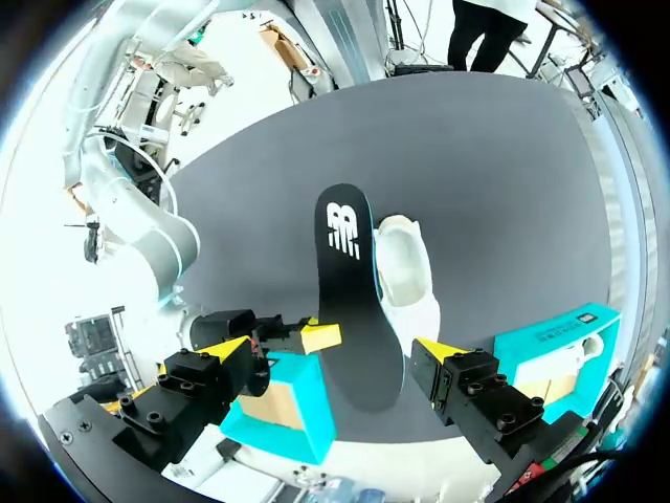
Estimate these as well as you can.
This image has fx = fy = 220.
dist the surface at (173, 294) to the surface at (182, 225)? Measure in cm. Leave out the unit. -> 11.3
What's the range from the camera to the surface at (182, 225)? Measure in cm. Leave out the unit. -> 30.1
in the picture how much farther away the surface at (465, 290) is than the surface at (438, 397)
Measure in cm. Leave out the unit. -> 33.2
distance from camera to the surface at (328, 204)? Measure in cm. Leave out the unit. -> 21.1
